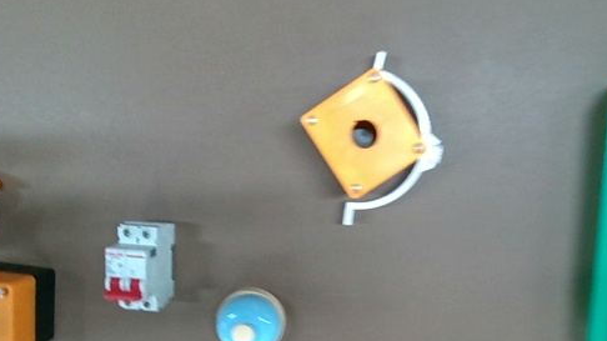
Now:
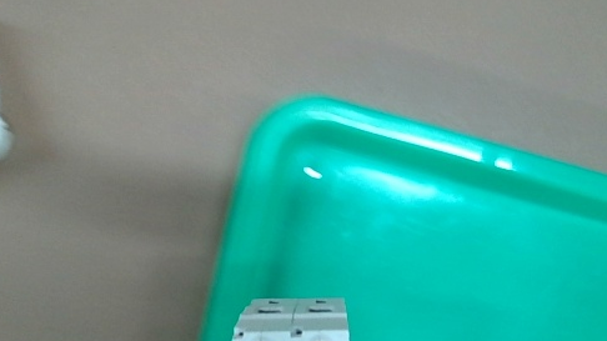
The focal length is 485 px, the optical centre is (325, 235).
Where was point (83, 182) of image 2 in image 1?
[488, 167]
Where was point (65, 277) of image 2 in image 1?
[485, 231]
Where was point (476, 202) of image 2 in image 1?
out of view
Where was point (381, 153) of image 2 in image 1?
out of view
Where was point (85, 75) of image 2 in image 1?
[480, 99]
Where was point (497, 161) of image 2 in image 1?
out of view
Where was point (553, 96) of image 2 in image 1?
out of view
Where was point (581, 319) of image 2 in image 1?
out of view
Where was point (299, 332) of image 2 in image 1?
out of view
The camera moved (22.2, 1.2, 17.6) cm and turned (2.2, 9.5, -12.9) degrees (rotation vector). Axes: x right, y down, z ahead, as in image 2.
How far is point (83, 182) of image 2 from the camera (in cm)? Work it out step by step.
Match in image 1: (488, 167)
Lens distortion: small
Without the rotation = (488, 167) rotated by (-2.2, -9.5, 12.9) degrees = (411, 216)
Parallax in x = 411 - 83 = 328 px
Pixels from centre = 411 - 325 = 86 px
Depth = (focal length * move right - pixels from centre * move ahead) / parallax = (485 * 22.2 - 86 * 17.6) / 328 = (10767 - 1513.6) / 328 = 9253.4 / 328 = 28.2 cm
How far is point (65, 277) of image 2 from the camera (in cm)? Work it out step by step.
Match in image 1: (485, 231)
Lens distortion: small
Without the rotation = (485, 231) rotated by (-2.2, -9.5, 12.9) degrees = (396, 275)
Parallax in x = 396 - 65 = 331 px
Pixels from centre = 396 - 325 = 71 px
Depth = (focal length * move right - pixels from centre * move ahead) / parallax = (485 * 22.2 - 71 * 17.6) / 331 = (10767 - 1249.6) / 331 = 9517.4 / 331 = 28.8 cm
